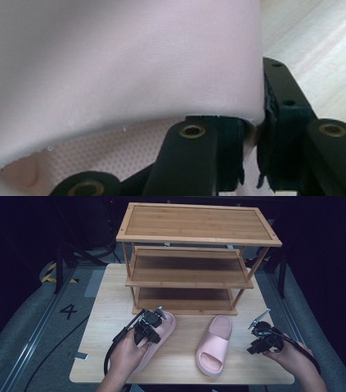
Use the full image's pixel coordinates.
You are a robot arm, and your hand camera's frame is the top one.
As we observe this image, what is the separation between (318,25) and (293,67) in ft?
0.10

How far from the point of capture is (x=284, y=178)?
86 millimetres

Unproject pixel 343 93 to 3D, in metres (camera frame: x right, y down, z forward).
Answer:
(0.114, -0.003, 0.189)

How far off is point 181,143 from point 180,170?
0.01 metres

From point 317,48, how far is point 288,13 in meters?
0.03

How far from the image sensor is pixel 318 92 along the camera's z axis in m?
0.19

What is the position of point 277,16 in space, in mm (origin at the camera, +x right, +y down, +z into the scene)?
(66, -52, 184)

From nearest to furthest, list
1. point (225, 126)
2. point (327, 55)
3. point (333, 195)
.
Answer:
point (333, 195) → point (225, 126) → point (327, 55)

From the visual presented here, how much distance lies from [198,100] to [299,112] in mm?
29

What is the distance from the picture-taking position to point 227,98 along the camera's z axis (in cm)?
8.8

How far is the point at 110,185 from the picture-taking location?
6.6 centimetres

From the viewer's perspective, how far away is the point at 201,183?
0.06m

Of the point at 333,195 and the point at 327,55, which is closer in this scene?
the point at 333,195

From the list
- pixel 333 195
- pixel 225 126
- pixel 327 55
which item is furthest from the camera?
pixel 327 55

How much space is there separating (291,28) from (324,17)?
23 millimetres

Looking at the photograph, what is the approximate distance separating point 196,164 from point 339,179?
3.0 cm

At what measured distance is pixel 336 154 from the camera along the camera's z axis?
0.06 metres

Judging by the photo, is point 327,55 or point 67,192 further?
point 327,55

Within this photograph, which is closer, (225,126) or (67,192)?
(67,192)

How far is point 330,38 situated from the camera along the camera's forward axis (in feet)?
0.61

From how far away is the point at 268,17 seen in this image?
184mm

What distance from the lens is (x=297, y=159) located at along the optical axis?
3.27 inches

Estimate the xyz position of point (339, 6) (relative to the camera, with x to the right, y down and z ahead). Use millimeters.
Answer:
(108, -60, 183)
